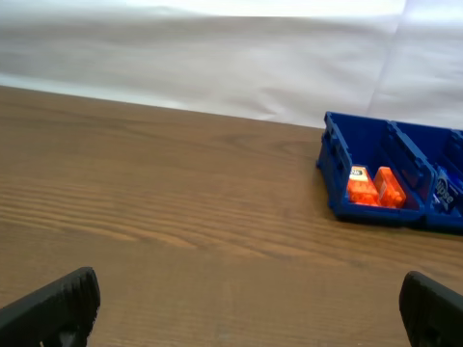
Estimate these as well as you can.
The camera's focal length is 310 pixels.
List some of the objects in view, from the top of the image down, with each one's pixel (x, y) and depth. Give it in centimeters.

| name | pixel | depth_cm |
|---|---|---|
| blue plastic bin | [347, 140] | 46.9 |
| orange box | [361, 189] | 39.1 |
| orange box | [391, 195] | 37.0 |

